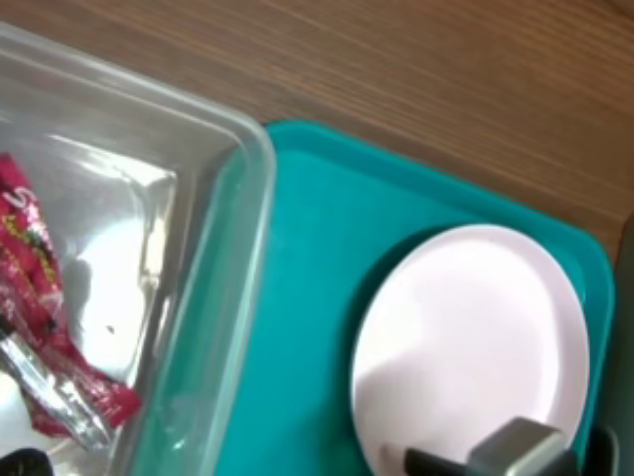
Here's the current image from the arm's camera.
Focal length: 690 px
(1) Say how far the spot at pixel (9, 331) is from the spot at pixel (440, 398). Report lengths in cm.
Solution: 25.9
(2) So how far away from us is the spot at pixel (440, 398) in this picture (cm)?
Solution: 43.9
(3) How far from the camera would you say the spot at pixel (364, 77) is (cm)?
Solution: 42.5
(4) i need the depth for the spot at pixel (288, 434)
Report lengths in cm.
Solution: 39.5
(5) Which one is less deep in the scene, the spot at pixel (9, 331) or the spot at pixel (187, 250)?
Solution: spot at pixel (9, 331)
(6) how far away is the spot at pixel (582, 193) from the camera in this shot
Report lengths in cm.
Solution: 50.2
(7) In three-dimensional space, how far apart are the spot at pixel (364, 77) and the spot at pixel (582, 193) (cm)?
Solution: 19.8
